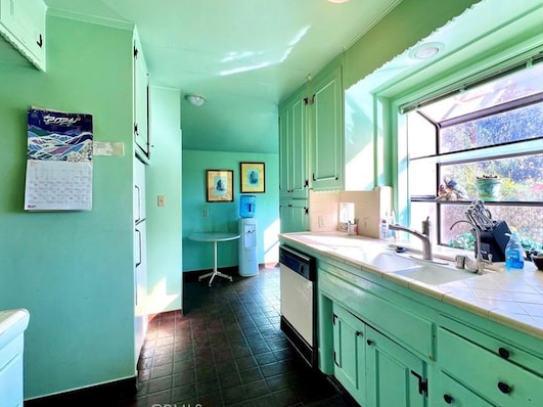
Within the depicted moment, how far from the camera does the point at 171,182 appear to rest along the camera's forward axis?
2793 mm

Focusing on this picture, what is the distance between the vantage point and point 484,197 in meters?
1.45

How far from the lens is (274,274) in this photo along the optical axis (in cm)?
434

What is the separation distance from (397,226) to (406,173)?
0.63 m

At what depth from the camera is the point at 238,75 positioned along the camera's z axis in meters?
2.33

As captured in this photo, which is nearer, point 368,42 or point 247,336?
point 368,42

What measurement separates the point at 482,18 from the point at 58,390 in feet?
9.96

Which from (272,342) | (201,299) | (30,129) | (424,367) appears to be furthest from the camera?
(201,299)

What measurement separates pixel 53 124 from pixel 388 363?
2.25 meters

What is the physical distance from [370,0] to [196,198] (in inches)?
148

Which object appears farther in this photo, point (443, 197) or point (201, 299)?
point (201, 299)

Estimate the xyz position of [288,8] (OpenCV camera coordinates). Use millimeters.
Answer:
(107, -1129, 1467)

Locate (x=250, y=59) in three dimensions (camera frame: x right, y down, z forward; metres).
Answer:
(-0.16, -1.15, 2.06)

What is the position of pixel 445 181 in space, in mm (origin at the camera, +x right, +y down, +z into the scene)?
(1196, -151, 1680)

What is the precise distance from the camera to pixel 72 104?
5.43ft

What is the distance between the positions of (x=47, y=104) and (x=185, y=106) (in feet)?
5.36

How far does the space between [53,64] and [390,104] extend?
2.31 metres

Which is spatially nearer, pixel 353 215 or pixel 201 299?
pixel 353 215

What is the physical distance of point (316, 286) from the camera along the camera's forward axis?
1.82 meters

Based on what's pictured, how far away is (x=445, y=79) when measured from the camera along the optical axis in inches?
61.9

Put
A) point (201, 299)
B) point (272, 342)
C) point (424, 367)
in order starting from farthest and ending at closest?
point (201, 299)
point (272, 342)
point (424, 367)

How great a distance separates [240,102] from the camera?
3.00 m

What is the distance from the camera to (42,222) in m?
1.63
